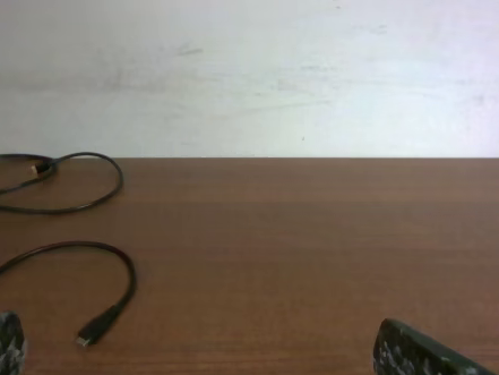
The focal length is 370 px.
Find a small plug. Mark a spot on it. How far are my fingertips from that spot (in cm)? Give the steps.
Where the fingertips would meet: at (203, 334), depth ≈ 9.5 cm
Small plug: at (99, 324), depth ≈ 31.4 cm
Ahead = object depth - fingertip depth = 31.4 - 9.5 = 21.9 cm
Right of the fingertips ≈ -9.1 cm
Down from the fingertips ≈ 6.9 cm
Total distance = sqrt(ahead^2 + right^2 + down^2) = sqrt(21.9^2 + (-9.1)^2 + 6.9^2) = 24.7 cm
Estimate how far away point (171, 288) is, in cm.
35.7
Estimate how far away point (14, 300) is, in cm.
34.3
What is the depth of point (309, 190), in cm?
52.3
